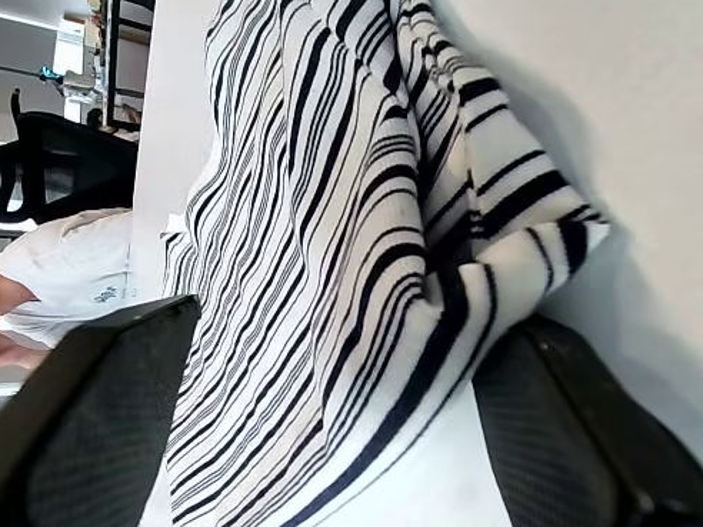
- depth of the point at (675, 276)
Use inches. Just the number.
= 2.7
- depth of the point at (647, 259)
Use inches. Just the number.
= 2.8
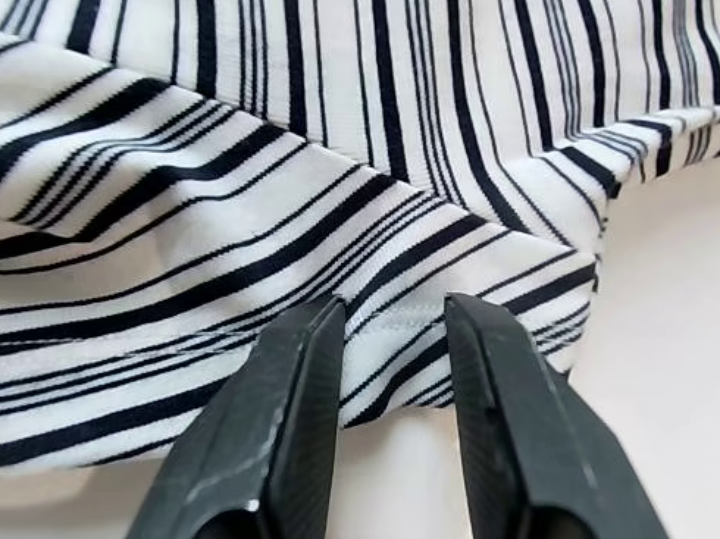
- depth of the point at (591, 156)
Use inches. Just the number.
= 4.4
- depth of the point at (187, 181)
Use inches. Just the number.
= 3.6
